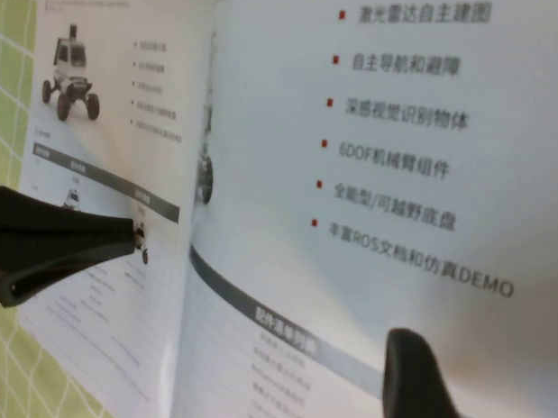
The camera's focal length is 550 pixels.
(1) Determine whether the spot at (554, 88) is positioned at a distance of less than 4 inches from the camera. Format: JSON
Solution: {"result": false}
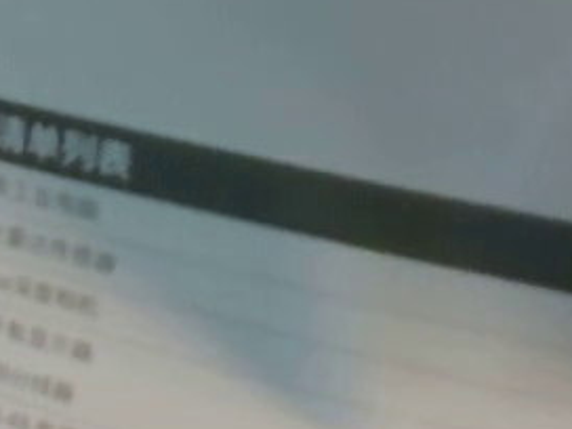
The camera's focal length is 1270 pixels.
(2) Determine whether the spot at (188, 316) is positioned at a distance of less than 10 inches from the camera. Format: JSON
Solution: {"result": true}
